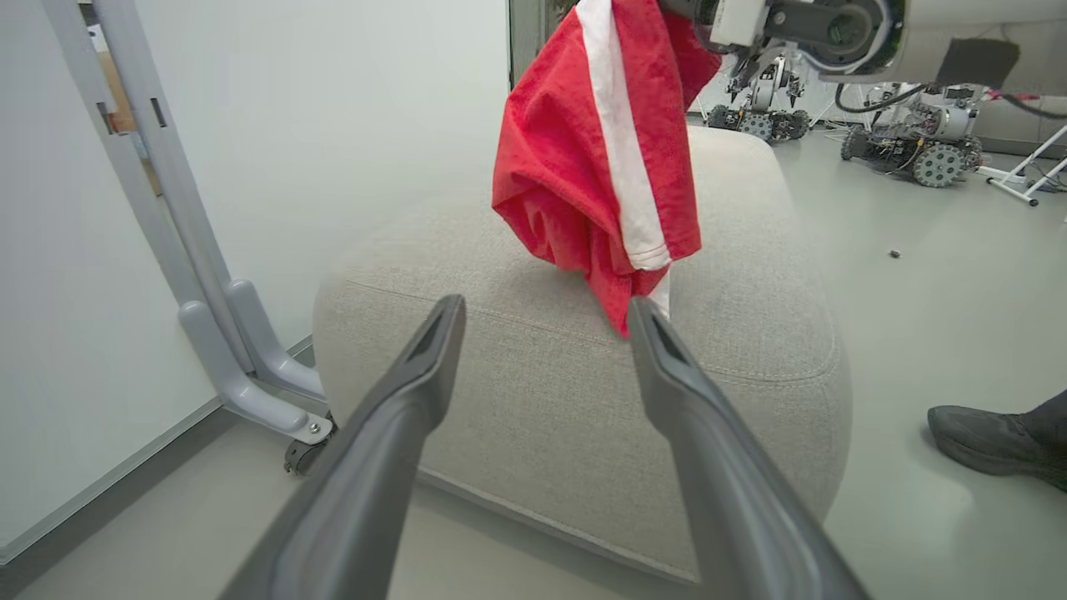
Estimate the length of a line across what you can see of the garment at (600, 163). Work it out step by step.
Real size ≈ 13.8 cm
Edge pixels: (498, 152), (691, 174)
Size in the image = √((691 − 498)² + (174 − 152)²) = 194 px
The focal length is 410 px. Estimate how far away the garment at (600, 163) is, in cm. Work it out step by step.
Distance = focal length × real size ÷ size in the image = 410 × 13.8 ÷ 194 = 29.2 cm
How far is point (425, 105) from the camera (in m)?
0.944
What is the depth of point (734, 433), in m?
0.070
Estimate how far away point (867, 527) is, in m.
0.521
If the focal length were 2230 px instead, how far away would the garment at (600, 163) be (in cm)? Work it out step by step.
Distance = focal length × real size ÷ size in the image = 2230 × 13.8 ÷ 194 = 158.6 cm
